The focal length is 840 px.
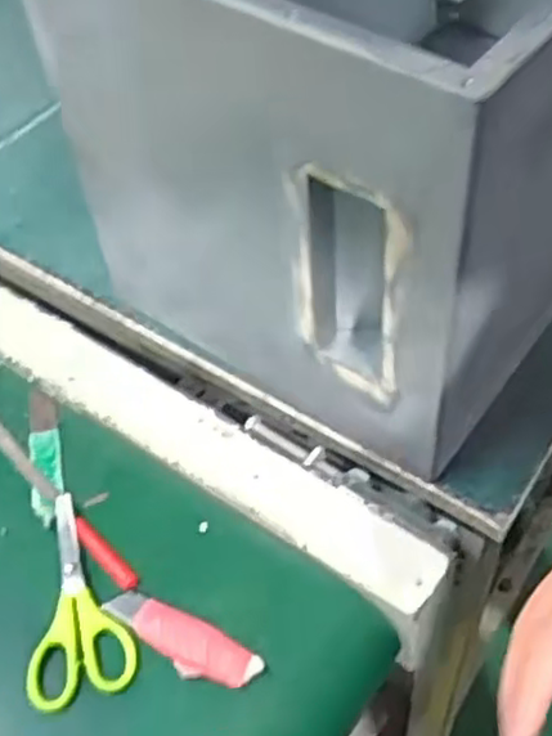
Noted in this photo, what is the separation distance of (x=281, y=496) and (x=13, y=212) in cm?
39.3

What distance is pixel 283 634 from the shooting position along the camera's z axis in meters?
0.512

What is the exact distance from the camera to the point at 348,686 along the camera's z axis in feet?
1.690

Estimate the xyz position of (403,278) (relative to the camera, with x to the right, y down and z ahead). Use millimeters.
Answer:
(67, -47, 437)

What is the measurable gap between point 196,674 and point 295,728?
64 millimetres

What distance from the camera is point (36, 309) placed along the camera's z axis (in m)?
0.687

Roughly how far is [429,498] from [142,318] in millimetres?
277

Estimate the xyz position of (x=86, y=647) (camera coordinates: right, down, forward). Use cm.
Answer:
(-10.9, 16.4, 52.4)

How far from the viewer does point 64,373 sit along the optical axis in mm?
651

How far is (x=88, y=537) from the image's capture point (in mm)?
567

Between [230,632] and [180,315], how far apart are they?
24.3cm

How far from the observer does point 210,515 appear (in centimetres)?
57.2

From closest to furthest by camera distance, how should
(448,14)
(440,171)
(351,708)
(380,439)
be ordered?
(440,171) → (351,708) → (380,439) → (448,14)

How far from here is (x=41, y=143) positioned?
799 mm

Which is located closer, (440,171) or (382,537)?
(440,171)

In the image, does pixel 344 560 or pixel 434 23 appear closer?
pixel 344 560

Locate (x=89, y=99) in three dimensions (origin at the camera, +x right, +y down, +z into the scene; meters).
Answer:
(-0.112, -0.163, 0.516)

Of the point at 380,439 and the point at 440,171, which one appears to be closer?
the point at 440,171

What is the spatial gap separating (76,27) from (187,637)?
355 mm

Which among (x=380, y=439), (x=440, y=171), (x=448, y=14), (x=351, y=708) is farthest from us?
(x=448, y=14)

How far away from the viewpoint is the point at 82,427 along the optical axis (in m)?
0.629

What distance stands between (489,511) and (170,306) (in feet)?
0.915

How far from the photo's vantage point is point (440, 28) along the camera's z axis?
0.899 meters
